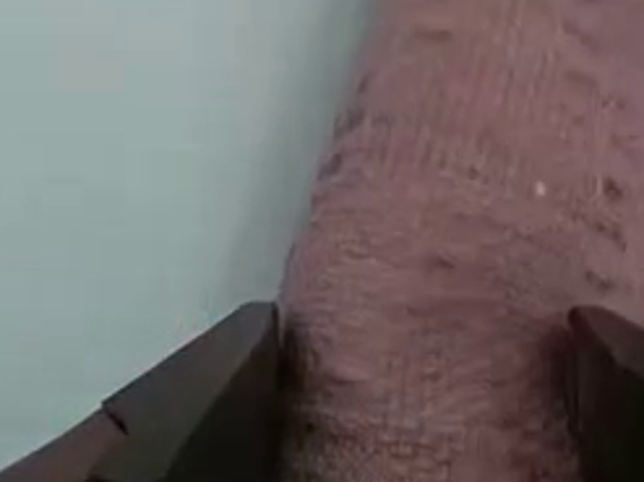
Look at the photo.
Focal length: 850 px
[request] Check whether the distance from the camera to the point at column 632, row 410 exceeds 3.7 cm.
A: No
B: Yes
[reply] B: Yes
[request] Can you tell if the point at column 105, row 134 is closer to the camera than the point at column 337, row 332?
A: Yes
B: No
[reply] B: No
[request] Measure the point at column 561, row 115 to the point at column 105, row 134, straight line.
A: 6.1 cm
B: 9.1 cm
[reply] B: 9.1 cm
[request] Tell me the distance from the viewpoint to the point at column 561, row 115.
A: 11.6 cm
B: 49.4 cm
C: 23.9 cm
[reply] A: 11.6 cm
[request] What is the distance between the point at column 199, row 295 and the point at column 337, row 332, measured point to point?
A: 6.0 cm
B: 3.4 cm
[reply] A: 6.0 cm
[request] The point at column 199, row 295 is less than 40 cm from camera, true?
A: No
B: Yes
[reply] B: Yes
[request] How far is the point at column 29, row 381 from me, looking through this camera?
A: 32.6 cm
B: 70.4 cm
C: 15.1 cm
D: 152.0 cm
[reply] C: 15.1 cm
